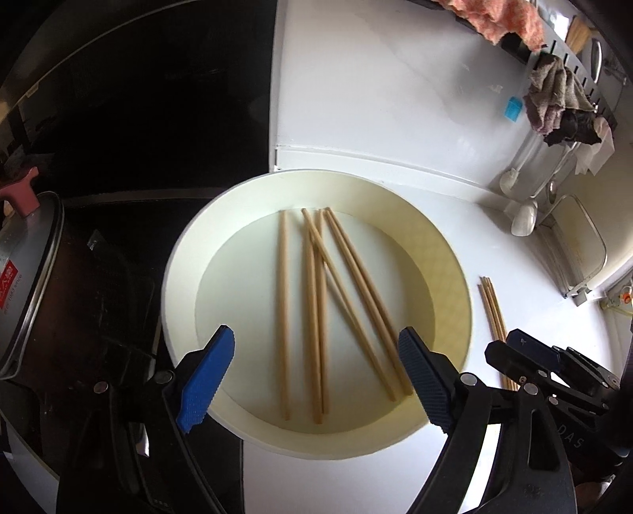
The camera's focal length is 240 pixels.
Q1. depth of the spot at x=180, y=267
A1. Depth: 197 mm.

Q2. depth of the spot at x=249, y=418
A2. Depth: 165 mm.

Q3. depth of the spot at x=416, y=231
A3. Depth: 274 mm.

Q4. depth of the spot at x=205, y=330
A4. Depth: 211 mm.

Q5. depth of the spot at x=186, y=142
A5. Depth: 264 mm.

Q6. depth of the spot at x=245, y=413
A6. Depth: 170 mm.

